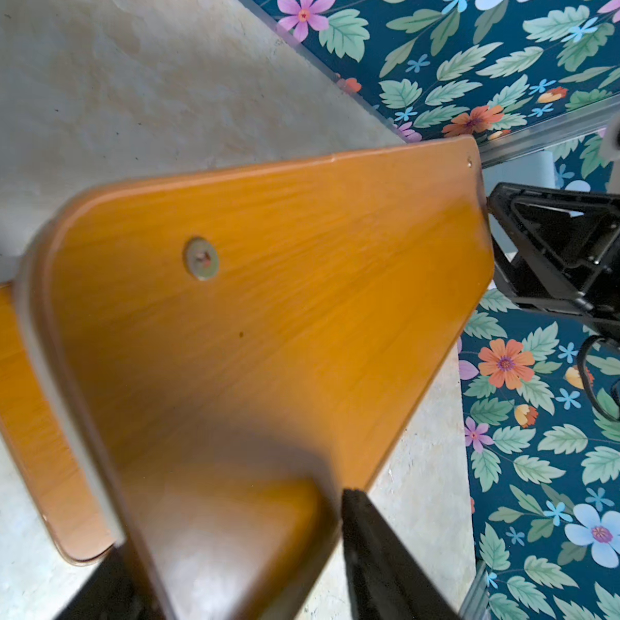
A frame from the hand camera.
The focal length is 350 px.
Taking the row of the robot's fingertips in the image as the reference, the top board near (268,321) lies above it.
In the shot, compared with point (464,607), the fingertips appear higher.
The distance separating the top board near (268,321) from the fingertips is 0.050 metres.
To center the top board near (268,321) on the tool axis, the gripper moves 0.001 metres right and 0.048 metres up.
